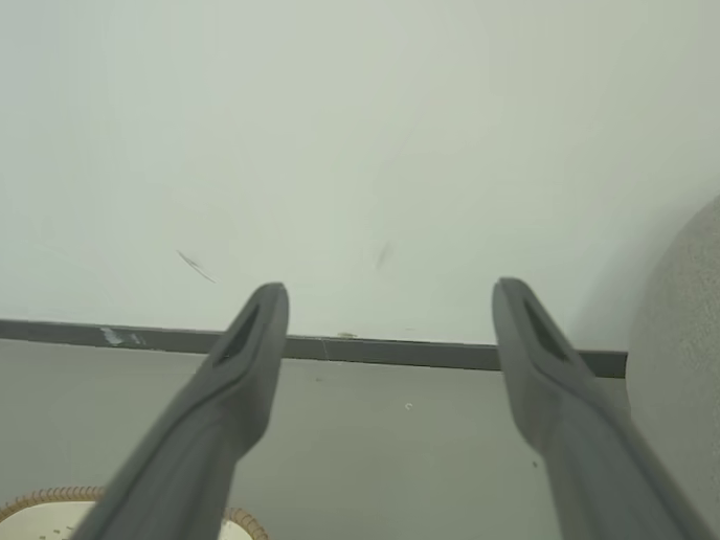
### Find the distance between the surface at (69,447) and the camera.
approximately 66.4 centimetres

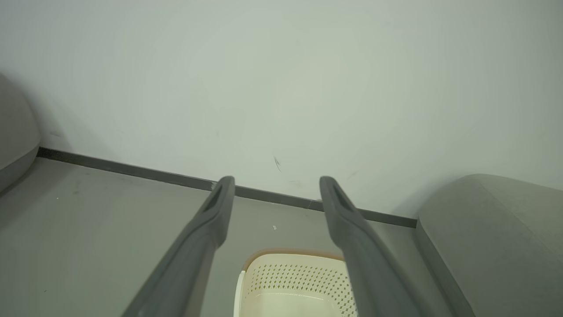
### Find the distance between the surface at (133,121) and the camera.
approximately 62.9 centimetres

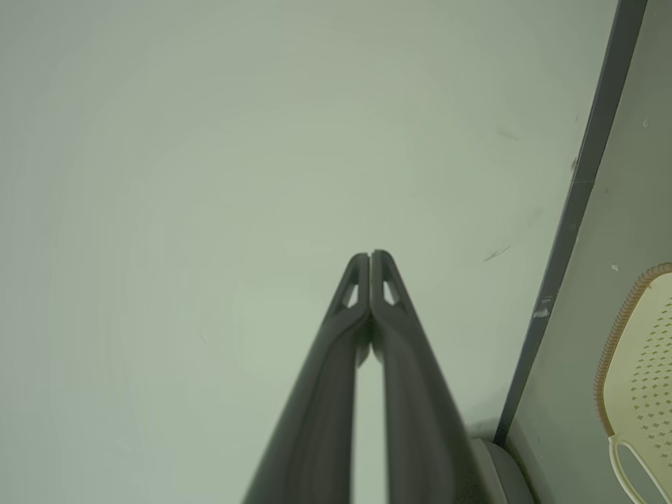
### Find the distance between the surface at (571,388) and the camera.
approximately 69.4 centimetres

